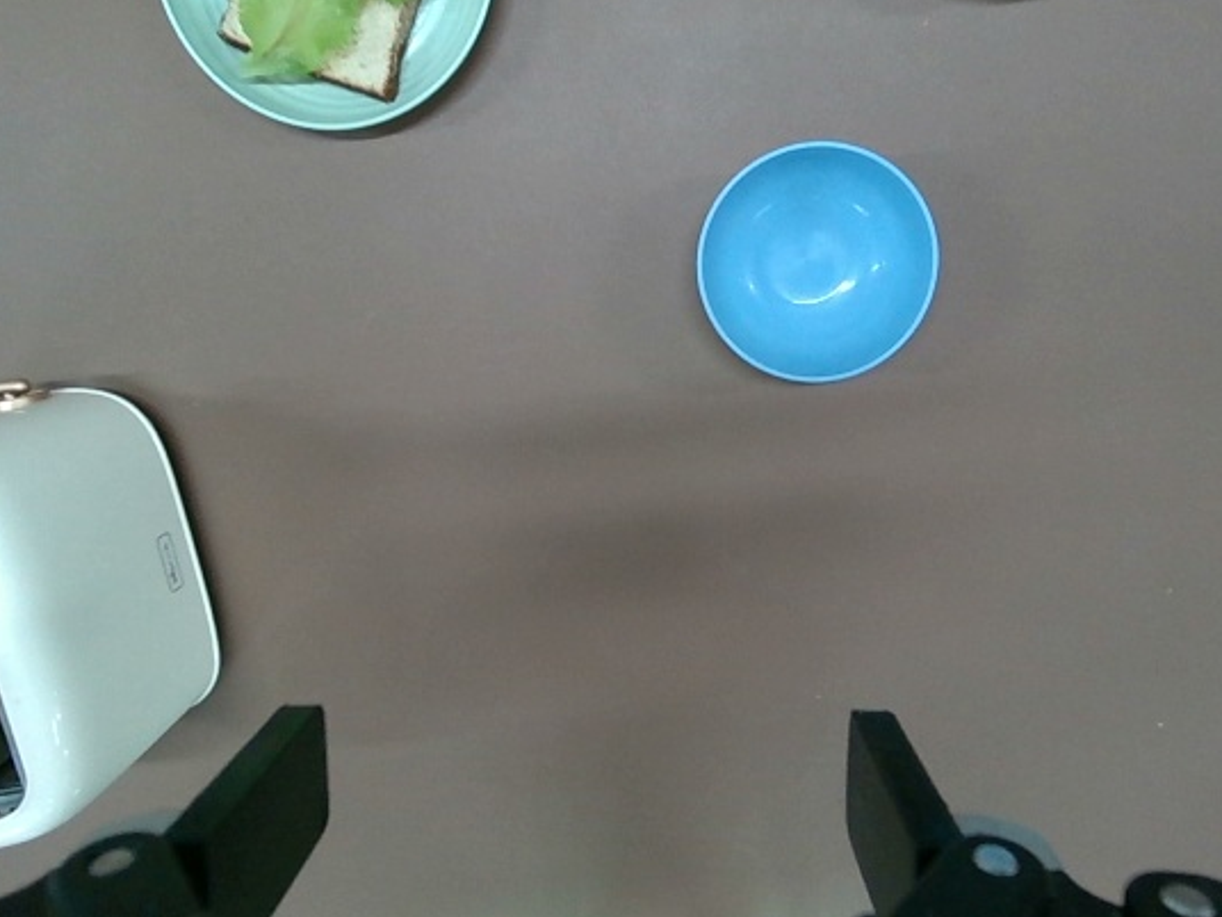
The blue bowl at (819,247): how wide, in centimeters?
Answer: Roughly 13.6 centimeters.
